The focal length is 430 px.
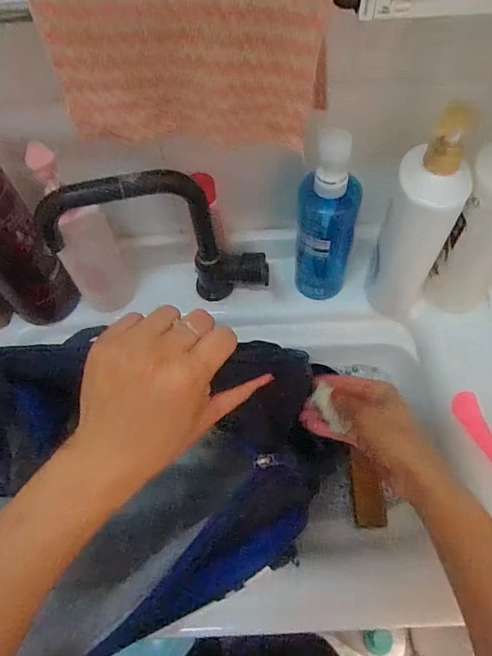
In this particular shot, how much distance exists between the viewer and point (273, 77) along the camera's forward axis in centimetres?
34.0

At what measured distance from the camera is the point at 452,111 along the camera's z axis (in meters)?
0.415

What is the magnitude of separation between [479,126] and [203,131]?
0.269 meters

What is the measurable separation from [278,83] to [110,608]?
0.409 m

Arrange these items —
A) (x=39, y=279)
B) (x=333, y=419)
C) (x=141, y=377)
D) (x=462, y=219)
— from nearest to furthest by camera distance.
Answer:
(x=141, y=377) → (x=333, y=419) → (x=462, y=219) → (x=39, y=279)

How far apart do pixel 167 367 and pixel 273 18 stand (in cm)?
25.8

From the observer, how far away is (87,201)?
16.59 inches

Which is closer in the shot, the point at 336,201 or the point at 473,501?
the point at 473,501

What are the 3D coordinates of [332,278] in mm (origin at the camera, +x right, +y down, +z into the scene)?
(117, -67, 582)

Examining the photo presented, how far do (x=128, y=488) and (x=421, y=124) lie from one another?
432 mm

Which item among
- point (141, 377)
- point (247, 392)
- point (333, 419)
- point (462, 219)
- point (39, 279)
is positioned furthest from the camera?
point (39, 279)

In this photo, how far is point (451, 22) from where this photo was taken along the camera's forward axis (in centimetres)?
38.2

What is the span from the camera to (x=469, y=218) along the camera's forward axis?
0.466m

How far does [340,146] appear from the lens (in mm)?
429

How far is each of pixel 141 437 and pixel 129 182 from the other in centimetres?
27.5

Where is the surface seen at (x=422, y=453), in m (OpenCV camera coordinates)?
(0.138, 0.098, 0.337)

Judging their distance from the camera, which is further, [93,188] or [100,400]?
[93,188]

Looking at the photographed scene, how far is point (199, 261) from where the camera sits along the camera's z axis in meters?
0.561

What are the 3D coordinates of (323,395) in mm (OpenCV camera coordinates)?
(77, 68, 433)

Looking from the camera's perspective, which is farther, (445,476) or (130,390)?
(445,476)

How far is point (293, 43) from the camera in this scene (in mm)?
318

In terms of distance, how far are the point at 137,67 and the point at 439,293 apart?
438 millimetres

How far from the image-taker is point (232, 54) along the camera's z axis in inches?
12.65
